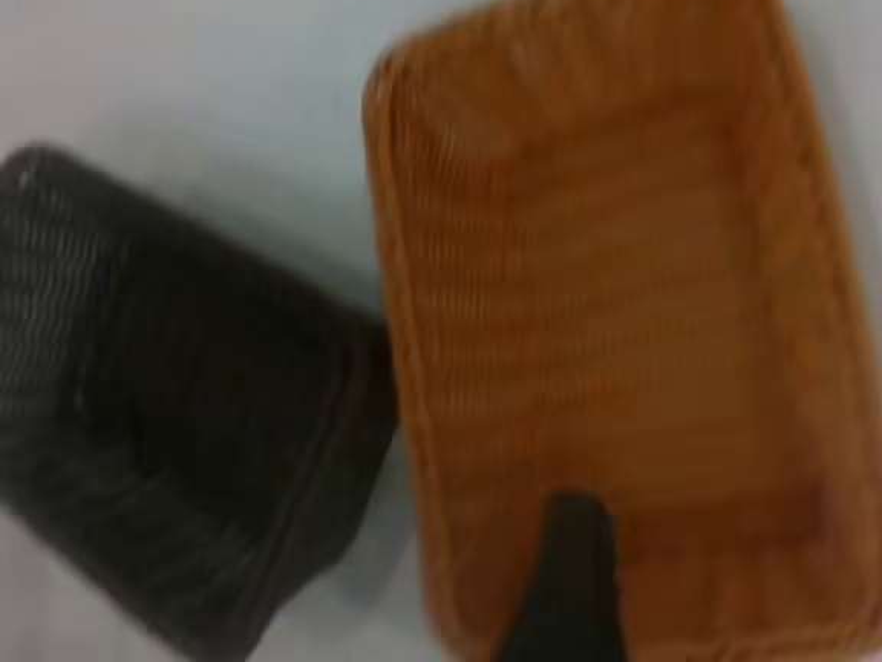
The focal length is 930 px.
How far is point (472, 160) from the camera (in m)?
0.508
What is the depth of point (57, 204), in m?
0.587
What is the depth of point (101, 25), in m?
0.719
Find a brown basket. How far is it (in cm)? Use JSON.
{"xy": [628, 313], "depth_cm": 49.1}
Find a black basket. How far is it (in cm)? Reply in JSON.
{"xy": [199, 408], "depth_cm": 58.6}
